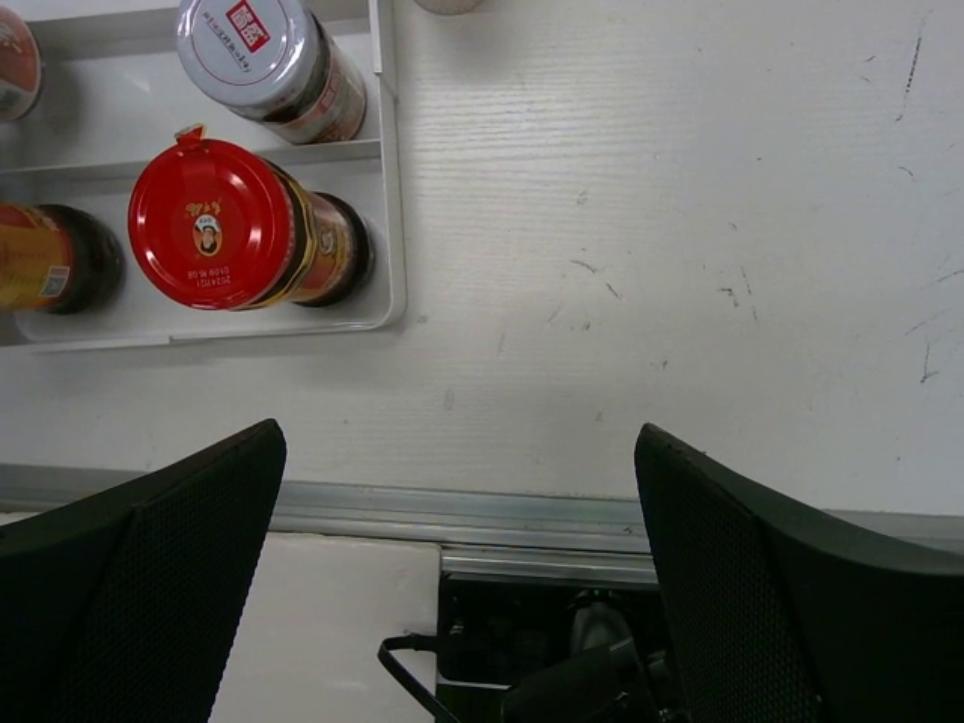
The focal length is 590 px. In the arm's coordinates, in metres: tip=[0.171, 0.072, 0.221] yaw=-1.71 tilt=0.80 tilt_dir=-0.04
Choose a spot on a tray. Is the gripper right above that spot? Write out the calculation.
Tray: at (118, 94)
Going straight down, the gripper lands at: (509, 366)
Error right in the image ≈ -0.242 m
Error up in the image ≈ 0.164 m
Image right, in the arm's axes = (cos(yaw), sin(yaw)) = (cos(-1.71), sin(-1.71)) = (-0.139, -0.990)
Image up, in the arm's axes = (-sin(yaw), cos(yaw)) = (0.990, -0.139)
Move = error right * image right + error up * image up = -0.242 * (-0.139, -0.990) + 0.164 * (0.990, -0.139) = (0.196, 0.217) m
Goal = tip + move = (0.171, 0.072) + (0.196, 0.217) = (0.367, 0.289) m
Length of the move = sqrt(0.196^2 + 0.217^2) = 0.292 m
Lined up (within 0.02 m)? 0.292 >= 0.02, so no
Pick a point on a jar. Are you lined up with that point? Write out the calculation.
Jar: at (229, 234)
Going straight down, the gripper lands at: (509, 366)
Error right in the image ≈ -0.099 m
Error up in the image ≈ 0.061 m
Image right, in the arm's axes = (cos(yaw), sin(yaw)) = (cos(-1.71), sin(-1.71)) = (-0.139, -0.990)
Image up, in the arm's axes = (-sin(yaw), cos(yaw)) = (0.990, -0.139)
Move = error right * image right + error up * image up = -0.099 * (-0.139, -0.990) + 0.061 * (0.990, -0.139) = (0.074, 0.090) m
Goal = tip + move = (0.171, 0.072) + (0.074, 0.090) = (0.245, 0.162) m
Length of the move = sqrt(0.074^2 + 0.090^2) = 0.117 m
Lined up (within 0.02 m)? 0.117 >= 0.02, so no
